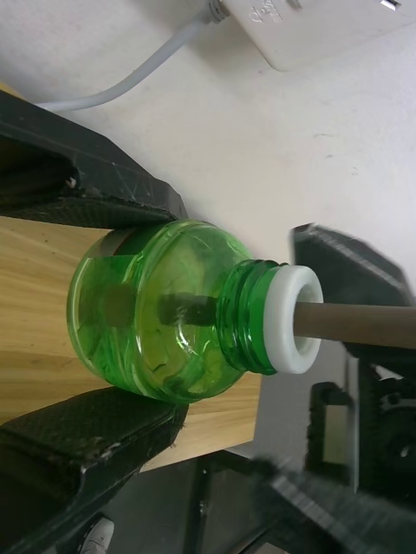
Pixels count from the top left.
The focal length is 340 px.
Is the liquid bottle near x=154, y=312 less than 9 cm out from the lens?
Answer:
Yes
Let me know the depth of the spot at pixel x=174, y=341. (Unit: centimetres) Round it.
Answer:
7 cm or so.
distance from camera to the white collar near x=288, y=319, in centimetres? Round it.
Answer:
The camera is 6 cm from the white collar near x=288, y=319.
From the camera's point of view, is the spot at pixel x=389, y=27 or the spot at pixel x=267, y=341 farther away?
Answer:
Looks like the spot at pixel x=389, y=27.
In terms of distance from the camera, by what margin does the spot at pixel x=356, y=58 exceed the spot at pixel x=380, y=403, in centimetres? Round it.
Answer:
10 cm.
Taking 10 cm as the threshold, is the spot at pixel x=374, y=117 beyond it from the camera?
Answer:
Yes
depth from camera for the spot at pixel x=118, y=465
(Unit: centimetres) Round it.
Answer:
6 cm from the camera.
